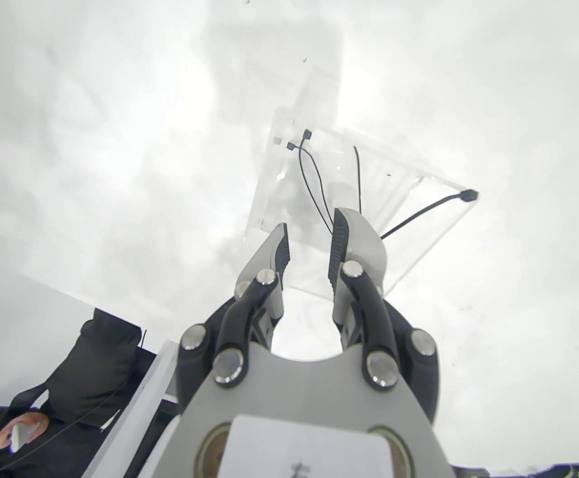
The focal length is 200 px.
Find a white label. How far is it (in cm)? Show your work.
Position in the image: (262, 447)
Opposite edges: (225, 446), (388, 446)
Size in pixels = 388 - 225 = 163 px
Physical size ~ 3.4 cm
Distance = focal length * physical size / size in pixels = 200 * 3.4 / 163 = 4.2 cm
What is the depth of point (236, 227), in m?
0.16
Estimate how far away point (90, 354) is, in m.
0.59
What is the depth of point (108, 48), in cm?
10.7
